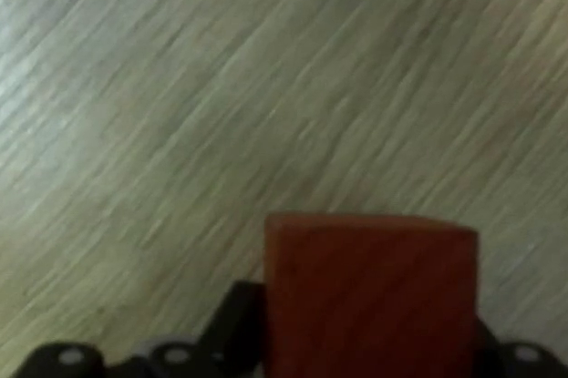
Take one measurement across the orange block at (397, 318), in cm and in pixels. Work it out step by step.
Physical size ≈ 4.1 cm
Edges: (265, 315), (477, 321)
Size in the image = sqrt((477 - 265)^2 + (321 - 315)^2) = 212 px
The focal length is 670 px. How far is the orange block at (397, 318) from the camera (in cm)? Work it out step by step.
Distance from the camera = focal length * physical size / size in the image = 670 * 4.1 / 212 = 13.0 cm
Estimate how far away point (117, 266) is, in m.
0.160
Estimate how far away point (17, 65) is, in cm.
15.2
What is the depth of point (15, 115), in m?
0.153
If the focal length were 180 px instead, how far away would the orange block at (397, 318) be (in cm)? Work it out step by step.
Distance from the camera = focal length * physical size / size in the image = 180 * 4.1 / 212 = 3.5 cm
